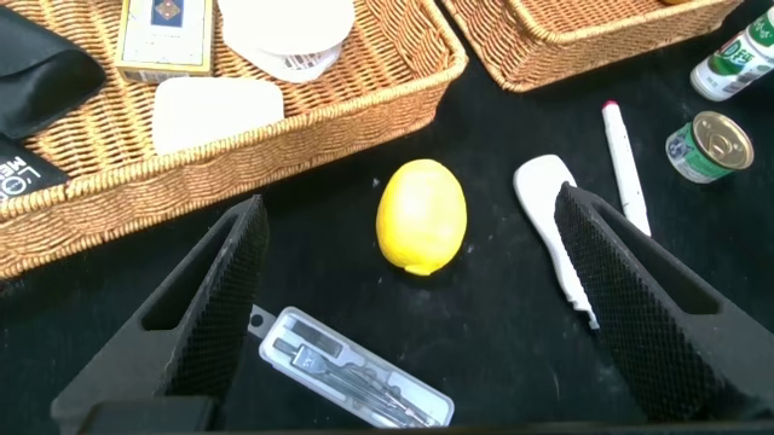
[request] What's the minimum gripper opening that fits around the lemon?
[reply] roughly 6.0 cm
[request] What is the distance between the camera and the lemon?
[reply] roughly 24.8 cm
[request] For this image, determine the depth of the case.
[reply] roughly 24.2 cm
